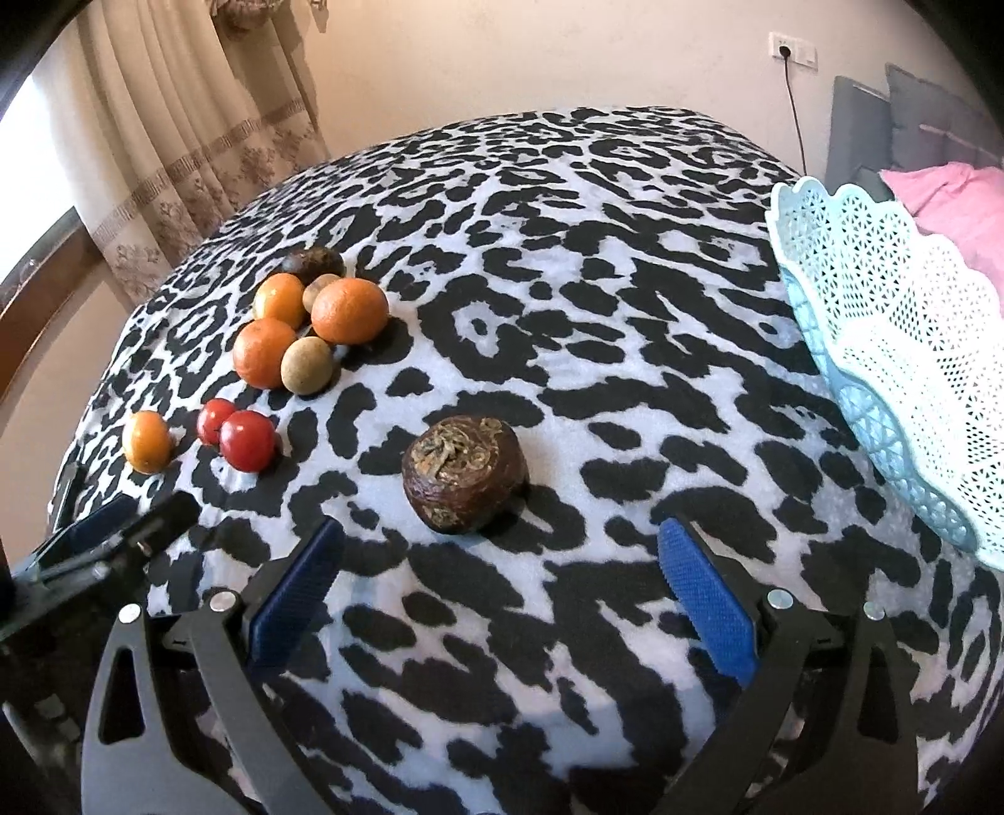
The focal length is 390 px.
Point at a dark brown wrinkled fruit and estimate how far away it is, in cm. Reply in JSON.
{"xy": [465, 474], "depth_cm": 11.5}
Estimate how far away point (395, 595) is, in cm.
11.4
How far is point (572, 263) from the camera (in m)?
0.191
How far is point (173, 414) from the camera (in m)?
0.201
